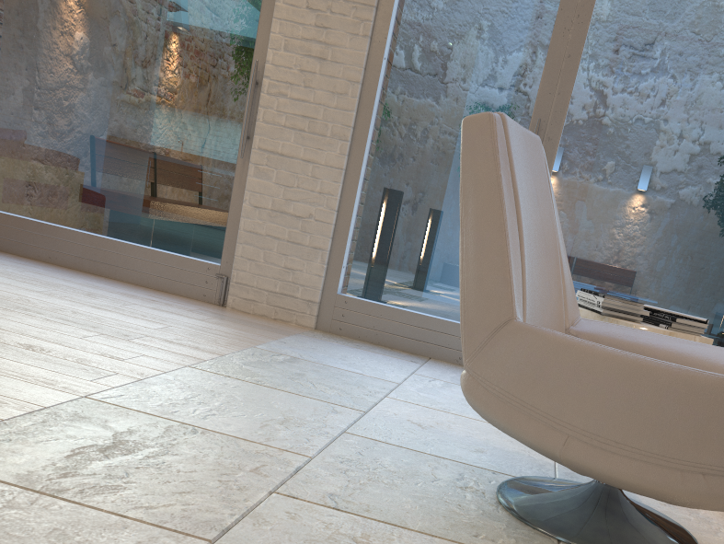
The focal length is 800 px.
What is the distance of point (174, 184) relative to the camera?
16.1ft

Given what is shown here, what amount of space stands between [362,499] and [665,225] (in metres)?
2.99

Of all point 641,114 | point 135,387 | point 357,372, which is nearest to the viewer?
point 135,387

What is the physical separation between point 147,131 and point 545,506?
3641mm

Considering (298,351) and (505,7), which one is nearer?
(298,351)

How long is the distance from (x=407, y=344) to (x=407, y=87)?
137 cm

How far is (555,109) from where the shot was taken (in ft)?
14.4

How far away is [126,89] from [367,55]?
1.42 m

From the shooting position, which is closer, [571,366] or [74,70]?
[571,366]

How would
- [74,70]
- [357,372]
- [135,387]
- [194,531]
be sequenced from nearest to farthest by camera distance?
[194,531]
[135,387]
[357,372]
[74,70]

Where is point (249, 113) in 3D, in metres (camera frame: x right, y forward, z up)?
(-0.60, 4.68, 0.83)

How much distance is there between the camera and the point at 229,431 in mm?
2289

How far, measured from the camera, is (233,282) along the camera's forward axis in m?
4.75

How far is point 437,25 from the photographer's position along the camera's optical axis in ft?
15.0

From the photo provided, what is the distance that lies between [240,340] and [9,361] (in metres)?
1.36

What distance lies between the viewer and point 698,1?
4.29 metres

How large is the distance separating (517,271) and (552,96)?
8.40 ft

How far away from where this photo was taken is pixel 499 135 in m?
2.13

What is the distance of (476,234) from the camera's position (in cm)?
207

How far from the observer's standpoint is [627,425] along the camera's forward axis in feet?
5.44

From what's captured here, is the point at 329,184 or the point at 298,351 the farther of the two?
the point at 329,184

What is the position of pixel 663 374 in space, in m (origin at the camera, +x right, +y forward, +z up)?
(0.63, 1.64, -0.21)

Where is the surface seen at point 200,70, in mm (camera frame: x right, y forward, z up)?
(-895, 4871, 1087)
